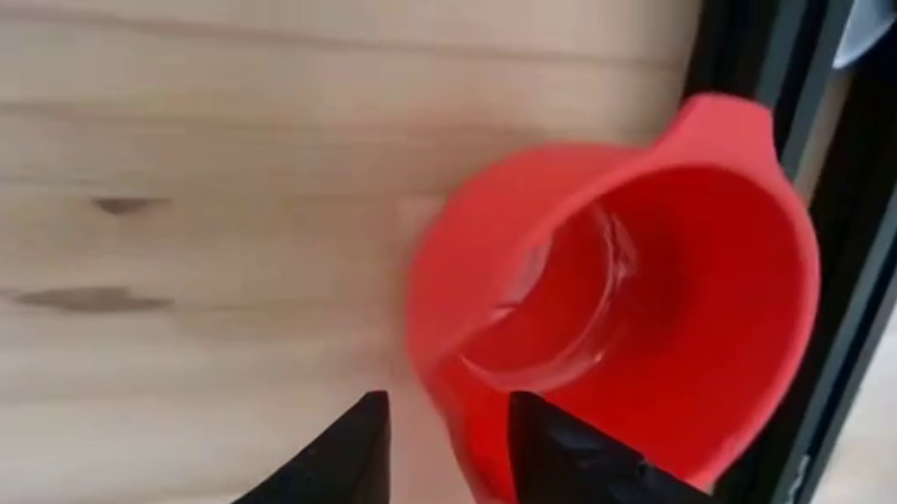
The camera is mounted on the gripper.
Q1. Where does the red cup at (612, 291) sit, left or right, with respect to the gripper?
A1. right

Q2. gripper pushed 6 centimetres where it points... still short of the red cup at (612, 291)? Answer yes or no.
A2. no

